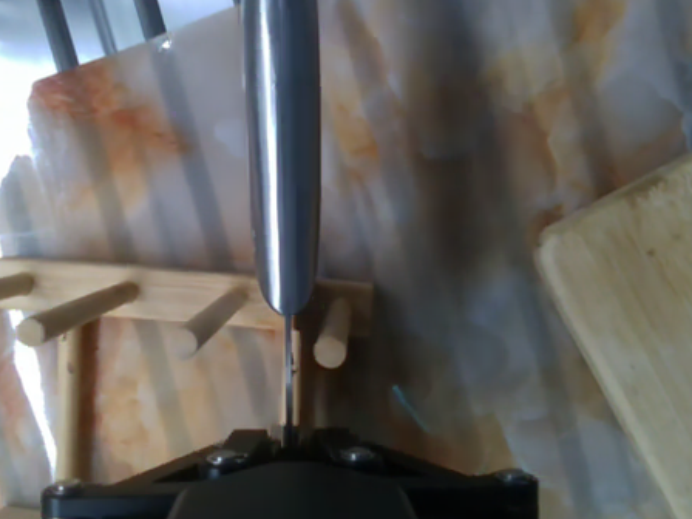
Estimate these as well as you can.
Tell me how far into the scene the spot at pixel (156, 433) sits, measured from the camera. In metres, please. About 0.300 m.
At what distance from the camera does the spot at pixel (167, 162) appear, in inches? About 11.4 in.
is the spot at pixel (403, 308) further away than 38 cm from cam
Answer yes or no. No.
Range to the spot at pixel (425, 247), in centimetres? About 29.0 cm.
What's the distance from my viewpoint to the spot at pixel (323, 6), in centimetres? About 28.1 cm.
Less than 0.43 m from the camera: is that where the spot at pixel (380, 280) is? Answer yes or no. Yes.
